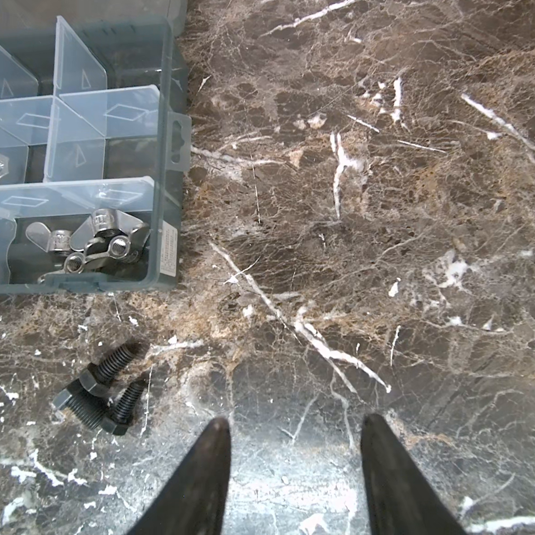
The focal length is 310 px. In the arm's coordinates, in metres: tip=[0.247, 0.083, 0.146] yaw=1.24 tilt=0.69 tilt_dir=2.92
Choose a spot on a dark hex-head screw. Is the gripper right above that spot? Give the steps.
Dark hex-head screw: pixel (114, 424)
Spot straight below the gripper: (311, 373)
Gap right in the image ≈ -0.137 m
Gap up in the image ≈ -0.029 m
Image right, in the arm's axes = (cos(yaw), sin(yaw)) = (cos(1.24), sin(1.24)) = (0.325, 0.946)
Image up, in the arm's axes = (-sin(yaw), cos(yaw)) = (-0.946, 0.325)
Move = gap right × image right + gap up × image up = -0.137 × (0.325, 0.946) + (-0.029) × (-0.946, 0.325) = (-0.017, -0.139) m
Goal = tip + move = (0.247, 0.083) + (-0.017, -0.139) = (0.230, -0.056) m
Distance to move = √((-0.017)² + (-0.139)²) = 0.140 m
Lined up (within 0.02 m)? 0.140 ≥ 0.02, so no
